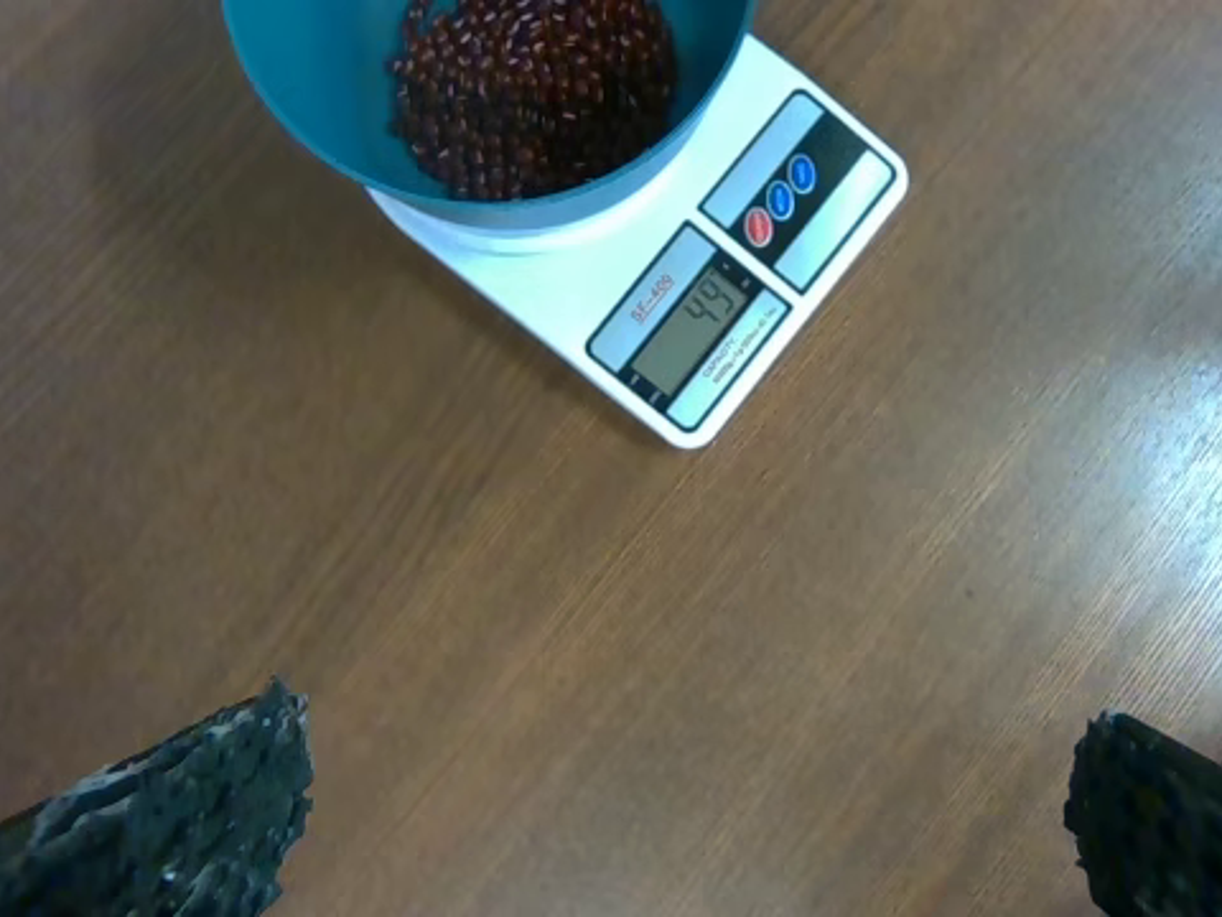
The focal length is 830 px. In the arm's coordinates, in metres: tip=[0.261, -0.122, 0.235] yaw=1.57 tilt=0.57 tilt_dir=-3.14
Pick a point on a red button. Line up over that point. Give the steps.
Red button: at (757, 227)
Spot straight below the gripper: (703, 613)
Error right in the image ≈ 0.021 m
Error up in the image ≈ 0.156 m
Image right, in the arm's axes = (cos(yaw), sin(yaw)) = (cos(1.57), sin(1.57)) = (0.001, 1.000)
Image up, in the arm's axes = (-sin(yaw), cos(yaw)) = (-1.000, 0.001)
Move = error right × image right + error up × image up = 0.021 × (0.001, 1.000) + 0.156 × (-1.000, 0.001) = (-0.156, 0.021) m
New position = tip + move = (0.261, -0.122) + (-0.156, 0.021) = (0.105, -0.101) m
Distance to move = √((-0.156)² + 0.021²) = 0.157 m
Lined up before moving (within 0.02 m)? 0.157 ≥ 0.02, so no
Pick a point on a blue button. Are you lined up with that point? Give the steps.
Blue button: at (800, 169)
Spot straight below the gripper: (703, 613)
Error right in the image ≈ 0.039 m
Error up in the image ≈ 0.181 m
Image right, in the arm's axes = (cos(yaw), sin(yaw)) = (cos(1.57), sin(1.57)) = (0.001, 1.000)
Image up, in the arm's axes = (-sin(yaw), cos(yaw)) = (-1.000, 0.001)
Move = error right × image right + error up × image up = 0.039 × (0.001, 1.000) + 0.181 × (-1.000, 0.001) = (-0.181, 0.039) m
New position = tip + move = (0.261, -0.122) + (-0.181, 0.039) = (0.080, -0.083) m
Distance to move = √((-0.181)² + 0.039²) = 0.185 m
Lined up (within 0.02 m)? 0.185 ≥ 0.02, so no
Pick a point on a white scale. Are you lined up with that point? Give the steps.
White scale: at (670, 289)
Spot straight below the gripper: (703, 613)
Error right in the image ≈ -0.014 m
Error up in the image ≈ 0.129 m
Image right, in the arm's axes = (cos(yaw), sin(yaw)) = (cos(1.57), sin(1.57)) = (0.001, 1.000)
Image up, in the arm's axes = (-sin(yaw), cos(yaw)) = (-1.000, 0.001)
Move = error right × image right + error up × image up = -0.014 × (0.001, 1.000) + 0.129 × (-1.000, 0.001) = (-0.129, -0.014) m
New position = tip + move = (0.261, -0.122) + (-0.129, -0.014) = (0.132, -0.136) m
Distance to move = √((-0.129)² + (-0.014)²) = 0.130 m
Lined up (within 0.02 m)? 0.130 ≥ 0.02, so no
